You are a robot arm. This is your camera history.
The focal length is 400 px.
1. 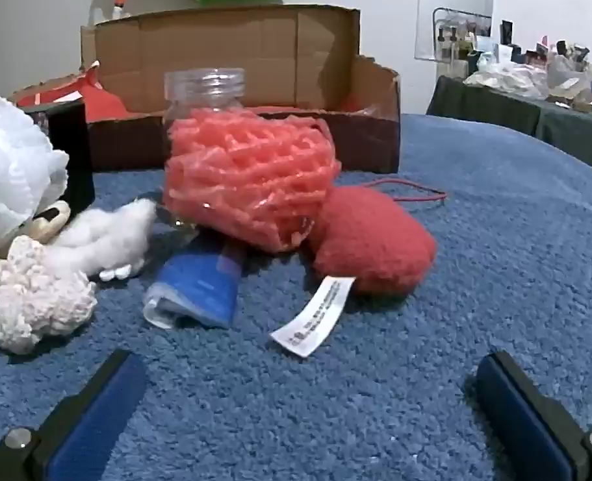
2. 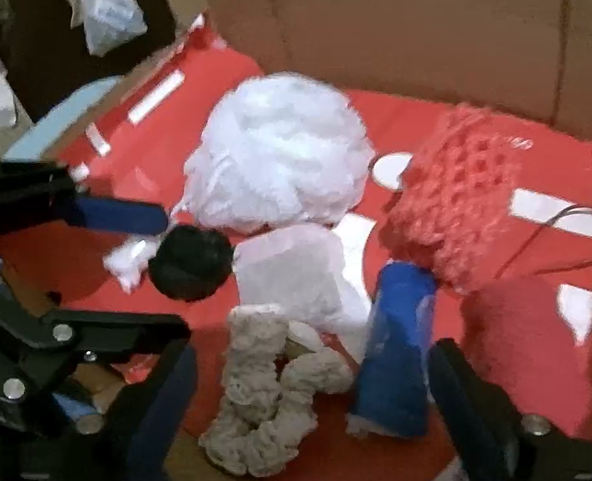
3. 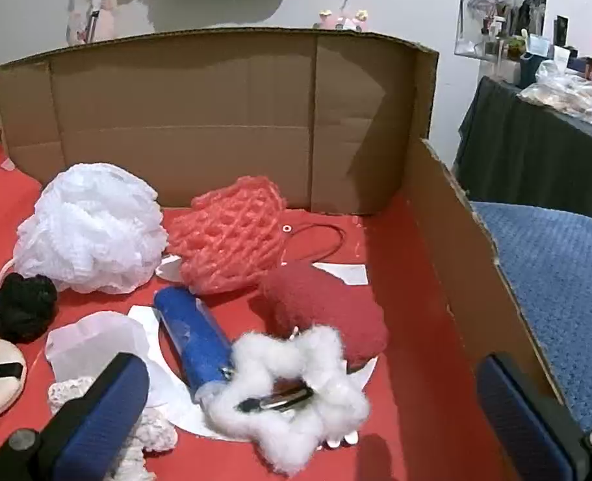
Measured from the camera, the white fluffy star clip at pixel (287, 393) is 15.8 cm away.
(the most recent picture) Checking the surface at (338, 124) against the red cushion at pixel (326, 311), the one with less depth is the red cushion at pixel (326, 311).
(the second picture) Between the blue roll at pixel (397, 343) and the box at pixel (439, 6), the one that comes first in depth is the blue roll.
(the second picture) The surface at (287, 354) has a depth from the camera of 14.7 cm.
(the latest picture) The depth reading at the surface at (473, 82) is 106.5 cm.
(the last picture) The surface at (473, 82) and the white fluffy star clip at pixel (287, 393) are 119.2 cm apart.
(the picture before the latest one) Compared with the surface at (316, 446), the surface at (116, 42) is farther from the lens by 95.5 cm.
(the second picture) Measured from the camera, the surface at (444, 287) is 17.1 cm away.
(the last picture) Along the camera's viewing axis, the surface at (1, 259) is 24.1 cm out.
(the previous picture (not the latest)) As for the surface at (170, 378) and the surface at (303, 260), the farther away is the surface at (303, 260).
